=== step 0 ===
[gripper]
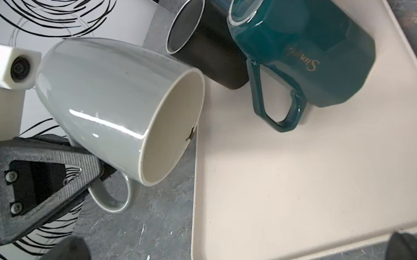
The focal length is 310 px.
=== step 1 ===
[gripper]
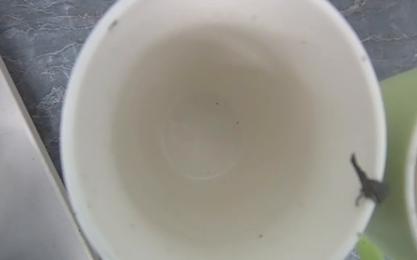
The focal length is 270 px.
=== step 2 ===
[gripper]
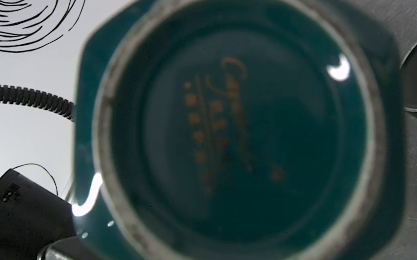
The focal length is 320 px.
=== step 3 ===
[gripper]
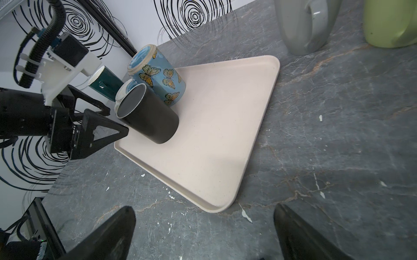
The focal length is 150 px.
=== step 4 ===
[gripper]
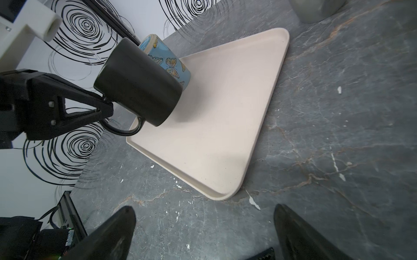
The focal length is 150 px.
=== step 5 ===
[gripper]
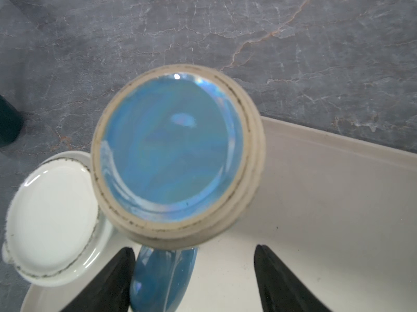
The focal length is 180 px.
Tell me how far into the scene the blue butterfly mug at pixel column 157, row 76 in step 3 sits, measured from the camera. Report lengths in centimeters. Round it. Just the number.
31
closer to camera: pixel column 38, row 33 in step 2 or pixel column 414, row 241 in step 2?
pixel column 414, row 241 in step 2
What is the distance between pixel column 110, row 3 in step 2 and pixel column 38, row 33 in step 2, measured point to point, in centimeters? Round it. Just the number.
16
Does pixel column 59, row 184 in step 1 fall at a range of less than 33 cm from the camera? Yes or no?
Yes.
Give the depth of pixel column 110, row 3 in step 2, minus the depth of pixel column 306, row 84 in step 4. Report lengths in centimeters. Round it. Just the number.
55
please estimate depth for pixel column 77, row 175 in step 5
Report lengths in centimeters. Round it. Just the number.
11
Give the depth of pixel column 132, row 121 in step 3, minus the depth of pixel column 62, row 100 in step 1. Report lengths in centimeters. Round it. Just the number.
9
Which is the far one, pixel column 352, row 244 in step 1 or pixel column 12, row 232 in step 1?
pixel column 12, row 232 in step 1
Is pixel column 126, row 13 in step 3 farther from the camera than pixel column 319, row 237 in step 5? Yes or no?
Yes.
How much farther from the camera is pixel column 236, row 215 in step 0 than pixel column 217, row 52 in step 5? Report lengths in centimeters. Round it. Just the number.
10
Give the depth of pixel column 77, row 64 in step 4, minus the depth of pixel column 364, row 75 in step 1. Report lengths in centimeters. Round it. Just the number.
57
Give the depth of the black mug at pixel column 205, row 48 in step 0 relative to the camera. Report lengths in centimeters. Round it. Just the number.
35
